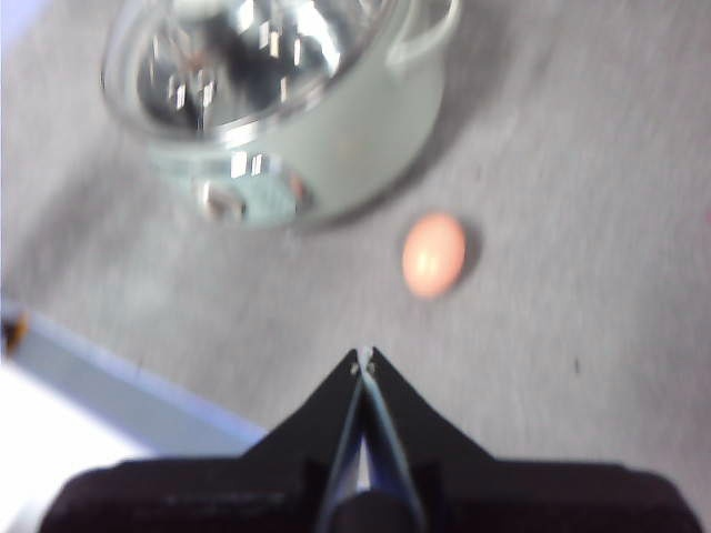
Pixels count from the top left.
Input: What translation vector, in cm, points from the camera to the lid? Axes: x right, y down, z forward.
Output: (-14.9, -17.6, 45.3)
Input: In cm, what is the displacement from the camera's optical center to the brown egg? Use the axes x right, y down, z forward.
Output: (5.0, -1.4, 34.7)
